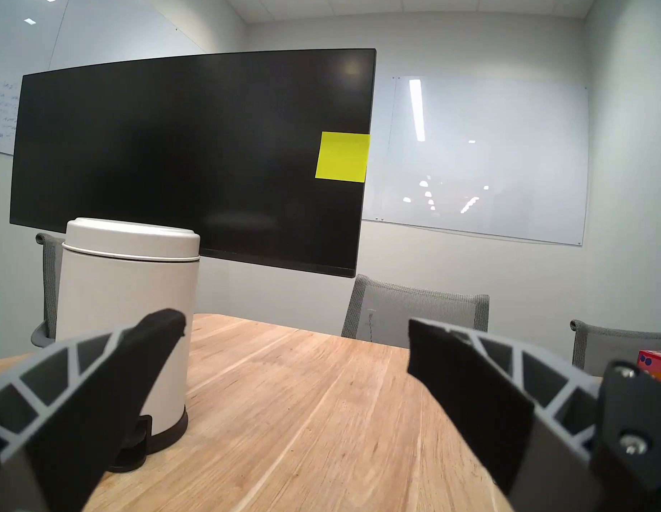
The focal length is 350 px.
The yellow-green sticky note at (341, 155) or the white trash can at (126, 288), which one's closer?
white trash can
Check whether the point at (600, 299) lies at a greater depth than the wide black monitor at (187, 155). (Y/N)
Y
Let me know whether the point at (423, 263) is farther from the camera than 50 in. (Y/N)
Y
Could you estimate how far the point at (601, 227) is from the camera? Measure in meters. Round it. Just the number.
2.21
